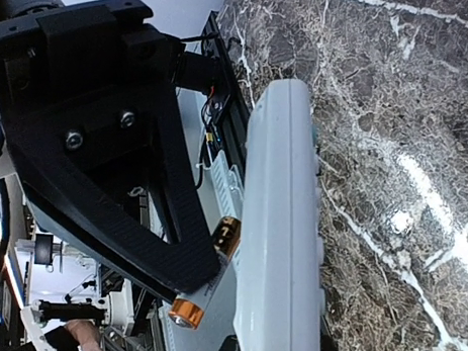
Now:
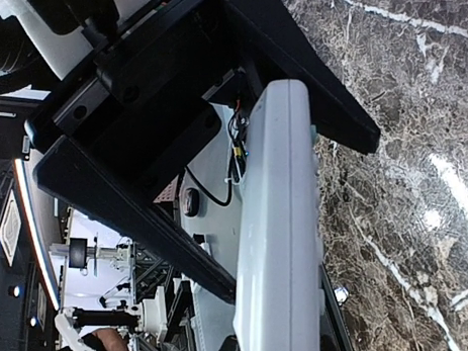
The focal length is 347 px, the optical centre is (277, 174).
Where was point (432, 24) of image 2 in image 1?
[405, 7]
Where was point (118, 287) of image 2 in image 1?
[84, 285]
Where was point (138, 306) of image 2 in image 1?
[105, 299]
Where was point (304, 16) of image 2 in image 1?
[282, 4]
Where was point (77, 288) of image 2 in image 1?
[42, 286]
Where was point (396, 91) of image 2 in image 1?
[369, 68]
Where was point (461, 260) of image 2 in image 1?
[433, 222]
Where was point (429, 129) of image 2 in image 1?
[400, 102]
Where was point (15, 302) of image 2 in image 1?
out of view
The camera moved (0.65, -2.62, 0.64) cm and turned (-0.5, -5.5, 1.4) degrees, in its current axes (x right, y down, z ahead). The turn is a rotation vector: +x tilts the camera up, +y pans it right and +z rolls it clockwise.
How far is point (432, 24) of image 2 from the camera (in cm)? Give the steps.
In image 1: (405, 7)
Lens distortion: too large to triangulate
Depth by eye ≈ 21.9 cm
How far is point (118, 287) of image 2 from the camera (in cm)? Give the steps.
In image 1: (84, 285)
Lens distortion: too large to triangulate
Depth by eye ≈ 318.9 cm
